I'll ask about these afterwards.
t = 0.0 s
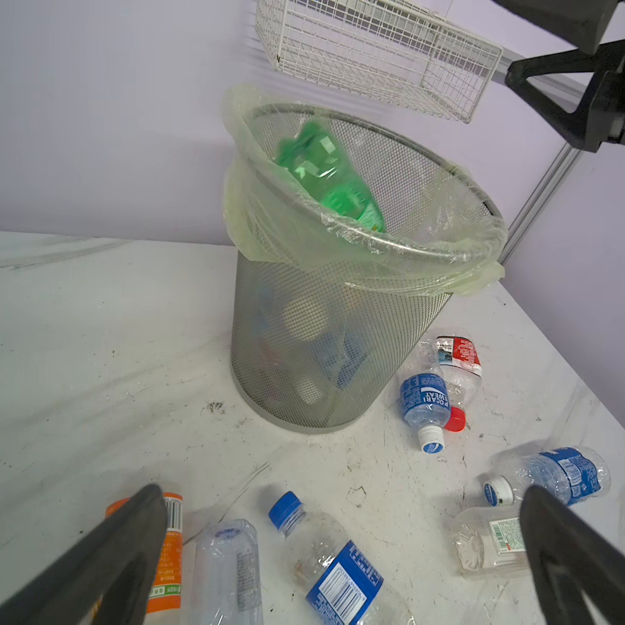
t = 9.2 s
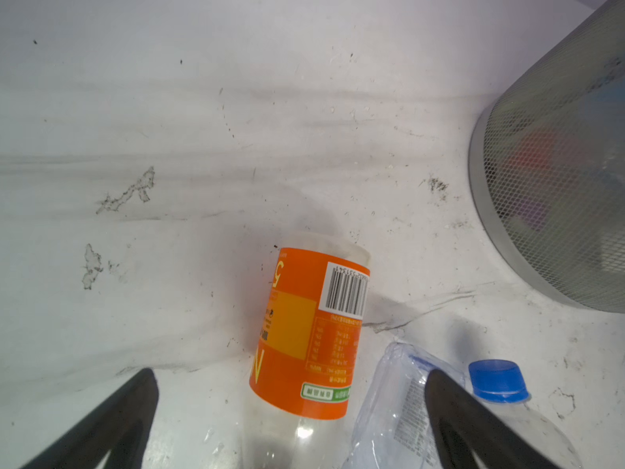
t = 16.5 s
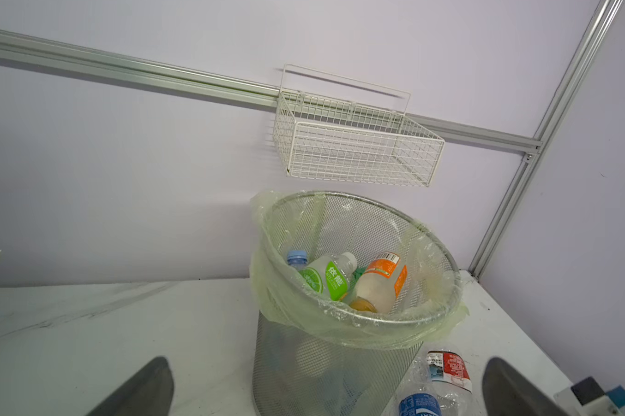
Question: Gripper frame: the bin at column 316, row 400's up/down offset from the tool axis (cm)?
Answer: Down 29.7 centimeters.

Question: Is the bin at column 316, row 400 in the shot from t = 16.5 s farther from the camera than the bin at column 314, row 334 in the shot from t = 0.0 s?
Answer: Yep.

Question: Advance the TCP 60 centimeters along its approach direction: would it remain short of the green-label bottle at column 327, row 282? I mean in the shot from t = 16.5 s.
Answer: Nope.

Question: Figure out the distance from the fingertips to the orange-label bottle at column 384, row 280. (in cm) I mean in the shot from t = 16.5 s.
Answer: 34.6 centimeters.

